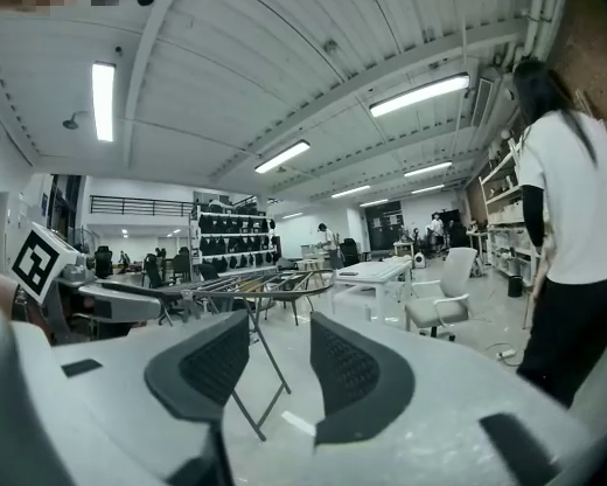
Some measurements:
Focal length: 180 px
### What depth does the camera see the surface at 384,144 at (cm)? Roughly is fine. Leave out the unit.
320

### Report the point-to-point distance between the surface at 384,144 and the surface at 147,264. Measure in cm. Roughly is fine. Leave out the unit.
495

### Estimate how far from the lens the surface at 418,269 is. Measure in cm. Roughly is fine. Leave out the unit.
469

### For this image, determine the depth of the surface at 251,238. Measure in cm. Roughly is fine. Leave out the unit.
395

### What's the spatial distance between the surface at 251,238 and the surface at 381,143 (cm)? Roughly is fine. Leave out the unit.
353

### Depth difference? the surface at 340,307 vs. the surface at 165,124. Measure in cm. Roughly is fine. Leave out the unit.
119

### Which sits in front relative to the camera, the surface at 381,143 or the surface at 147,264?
surface at 147,264

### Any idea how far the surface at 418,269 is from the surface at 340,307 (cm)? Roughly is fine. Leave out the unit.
326

